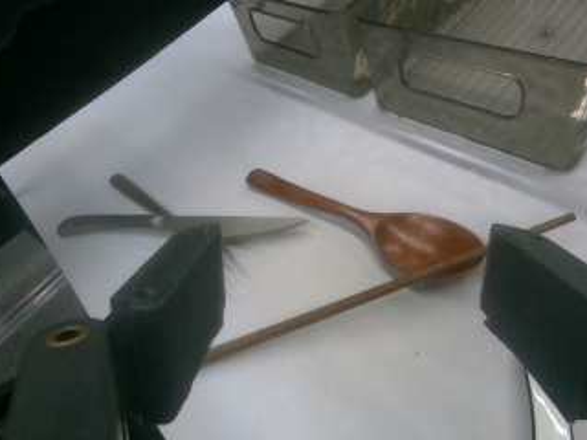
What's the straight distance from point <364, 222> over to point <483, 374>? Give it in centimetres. 10.6 cm
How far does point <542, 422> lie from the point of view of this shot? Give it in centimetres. 15.8 cm
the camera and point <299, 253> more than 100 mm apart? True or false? true
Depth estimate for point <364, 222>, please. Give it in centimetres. 24.7 cm
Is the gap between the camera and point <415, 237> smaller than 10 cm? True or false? false
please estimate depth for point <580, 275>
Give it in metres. 0.068 m
